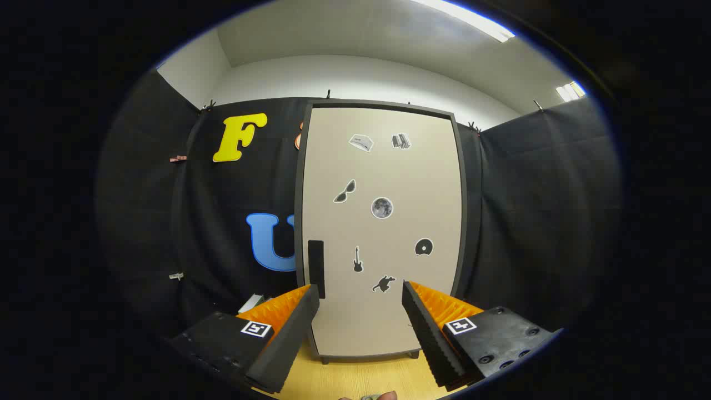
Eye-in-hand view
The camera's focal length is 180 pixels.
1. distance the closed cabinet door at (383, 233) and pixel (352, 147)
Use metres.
The distance separating the closed cabinet door at (383, 233) and pixel (352, 147) is roughly 0.202 m.
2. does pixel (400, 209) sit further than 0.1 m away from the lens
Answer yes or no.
yes
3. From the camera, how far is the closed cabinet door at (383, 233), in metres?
Relative to the camera, the closed cabinet door at (383, 233) sits at a depth of 0.338 m.
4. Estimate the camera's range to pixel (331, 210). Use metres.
From where the picture was taken, pixel (331, 210) is about 0.334 m away.
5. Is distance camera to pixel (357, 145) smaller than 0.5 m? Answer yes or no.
yes
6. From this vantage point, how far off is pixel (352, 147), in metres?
Pixel (352, 147) has a depth from the camera of 0.344 m.
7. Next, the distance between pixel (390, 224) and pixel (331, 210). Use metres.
Pixel (331, 210) lies at a distance from pixel (390, 224) of about 0.113 m.
